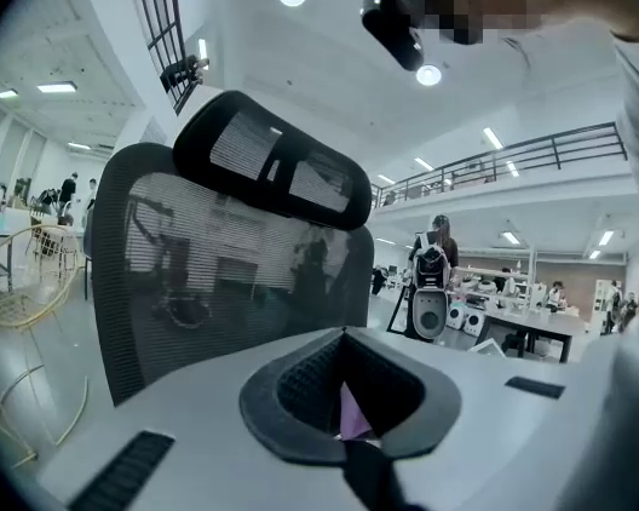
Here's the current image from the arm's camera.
<question>Could you check if the point at column 490, row 296 is closer to the camera than 1 meter?</question>
<answer>no</answer>
<question>Could you check if the point at column 448, row 166 is closer to the camera than 8 meters?</question>
<answer>yes</answer>
<question>Could you check if the point at column 333, row 132 is closer to the camera than 10 meters?</question>
<answer>yes</answer>
